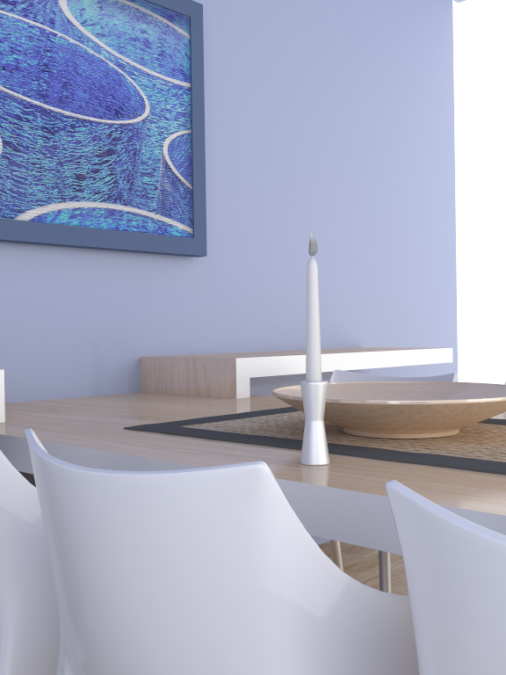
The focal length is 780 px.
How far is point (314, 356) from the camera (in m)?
1.151
